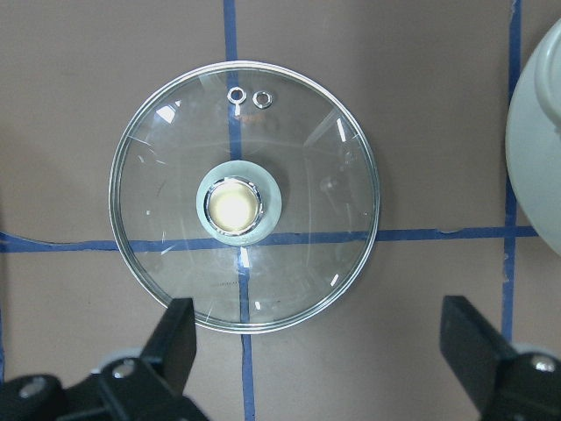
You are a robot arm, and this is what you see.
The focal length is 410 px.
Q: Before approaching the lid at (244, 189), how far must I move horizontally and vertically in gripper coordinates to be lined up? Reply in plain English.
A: Move 4.7 centimetres left and 2.3 centimetres up.
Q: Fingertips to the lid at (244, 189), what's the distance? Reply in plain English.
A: The gap is 15.8 centimetres.
